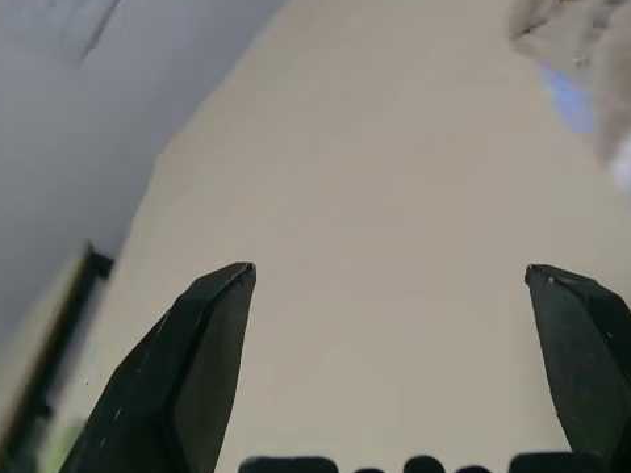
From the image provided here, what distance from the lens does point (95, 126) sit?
4.290 feet

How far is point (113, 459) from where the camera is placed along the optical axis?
70mm

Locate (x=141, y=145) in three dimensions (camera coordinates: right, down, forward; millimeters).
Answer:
(-449, -235, 1346)

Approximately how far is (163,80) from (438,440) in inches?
45.47

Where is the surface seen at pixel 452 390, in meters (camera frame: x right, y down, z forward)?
(0.066, 0.074, 0.243)

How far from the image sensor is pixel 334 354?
32.8 cm

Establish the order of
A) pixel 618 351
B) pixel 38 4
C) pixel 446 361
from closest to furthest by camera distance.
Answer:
1. pixel 618 351
2. pixel 446 361
3. pixel 38 4

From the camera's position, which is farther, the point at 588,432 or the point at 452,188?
the point at 452,188

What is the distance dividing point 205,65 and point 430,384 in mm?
1079

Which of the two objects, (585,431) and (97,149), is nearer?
(585,431)

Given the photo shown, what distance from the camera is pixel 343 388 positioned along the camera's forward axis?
30.3cm

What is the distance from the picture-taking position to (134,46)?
1148mm

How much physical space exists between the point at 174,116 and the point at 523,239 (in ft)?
3.796

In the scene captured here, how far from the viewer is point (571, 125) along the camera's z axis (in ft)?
0.912

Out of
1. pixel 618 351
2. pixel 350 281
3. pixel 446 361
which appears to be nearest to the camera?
pixel 618 351

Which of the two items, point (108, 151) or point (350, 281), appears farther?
point (108, 151)

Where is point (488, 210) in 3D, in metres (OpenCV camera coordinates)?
(0.099, -0.014, 0.292)

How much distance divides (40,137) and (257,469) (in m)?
1.467

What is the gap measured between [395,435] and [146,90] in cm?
116.0

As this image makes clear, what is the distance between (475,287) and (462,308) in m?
0.013

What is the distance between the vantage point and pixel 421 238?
12.84 inches

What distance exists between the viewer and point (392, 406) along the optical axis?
266 millimetres

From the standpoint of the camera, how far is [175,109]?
1269 mm
